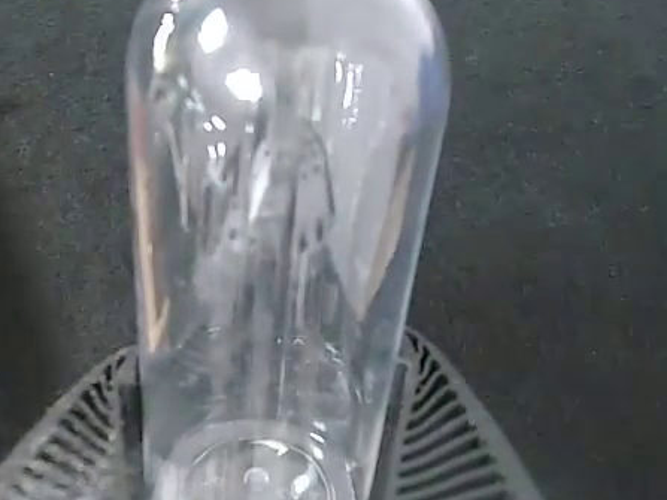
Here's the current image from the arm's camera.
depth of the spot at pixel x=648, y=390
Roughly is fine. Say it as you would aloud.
Two hundred twenty-one millimetres
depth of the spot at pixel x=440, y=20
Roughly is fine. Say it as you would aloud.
Two hundred eighty-five millimetres
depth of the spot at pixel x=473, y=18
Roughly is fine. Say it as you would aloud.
Two hundred eighty-four millimetres
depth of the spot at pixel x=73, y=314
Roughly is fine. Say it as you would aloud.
Two hundred thirty-nine millimetres
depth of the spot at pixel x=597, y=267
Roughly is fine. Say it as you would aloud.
Two hundred thirty-nine millimetres
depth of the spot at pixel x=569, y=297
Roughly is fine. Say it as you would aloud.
Two hundred thirty-five millimetres
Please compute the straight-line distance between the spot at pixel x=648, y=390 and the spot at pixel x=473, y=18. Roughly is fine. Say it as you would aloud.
One hundred fifty-eight millimetres
